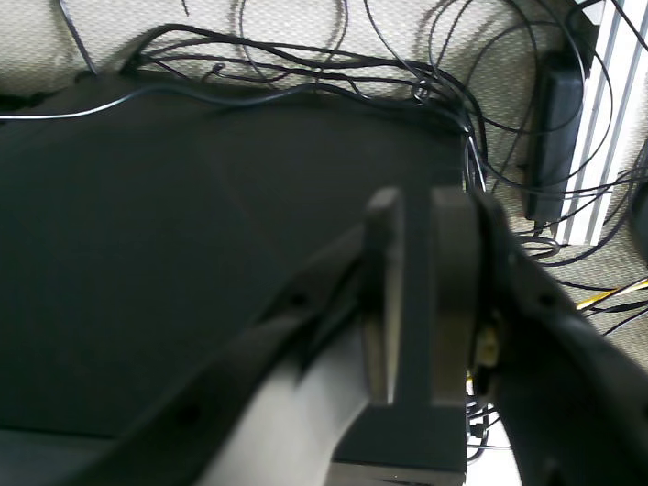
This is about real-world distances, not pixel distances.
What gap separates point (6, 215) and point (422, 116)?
1.419ft

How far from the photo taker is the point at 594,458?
2.33 inches

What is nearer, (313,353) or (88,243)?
(313,353)

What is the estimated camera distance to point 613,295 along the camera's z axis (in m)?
0.713

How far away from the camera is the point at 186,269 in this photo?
40.0cm

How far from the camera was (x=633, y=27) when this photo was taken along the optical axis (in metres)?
0.504

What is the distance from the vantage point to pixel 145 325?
0.354 meters

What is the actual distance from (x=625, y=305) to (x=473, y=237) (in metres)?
0.748

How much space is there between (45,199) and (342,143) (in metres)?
0.279

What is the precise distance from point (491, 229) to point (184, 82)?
2.263 ft

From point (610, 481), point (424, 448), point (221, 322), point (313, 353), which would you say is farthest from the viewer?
point (221, 322)

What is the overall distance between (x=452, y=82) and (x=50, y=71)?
549 mm

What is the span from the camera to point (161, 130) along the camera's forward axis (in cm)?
59.2

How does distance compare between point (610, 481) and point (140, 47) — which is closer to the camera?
point (610, 481)

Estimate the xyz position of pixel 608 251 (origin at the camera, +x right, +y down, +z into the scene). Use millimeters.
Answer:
(442, 13, 708)

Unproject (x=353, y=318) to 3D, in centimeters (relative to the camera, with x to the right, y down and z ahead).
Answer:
(0.6, 1.4, 9.0)

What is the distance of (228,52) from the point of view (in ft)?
2.258

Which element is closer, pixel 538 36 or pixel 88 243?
pixel 88 243

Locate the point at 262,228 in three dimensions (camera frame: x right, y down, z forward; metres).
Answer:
(-0.048, -0.012, 0.439)

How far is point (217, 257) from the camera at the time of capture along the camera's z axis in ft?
1.341

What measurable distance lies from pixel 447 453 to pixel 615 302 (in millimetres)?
618

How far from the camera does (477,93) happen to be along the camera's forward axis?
631 millimetres

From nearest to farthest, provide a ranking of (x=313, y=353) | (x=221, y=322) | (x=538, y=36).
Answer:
(x=313, y=353)
(x=221, y=322)
(x=538, y=36)
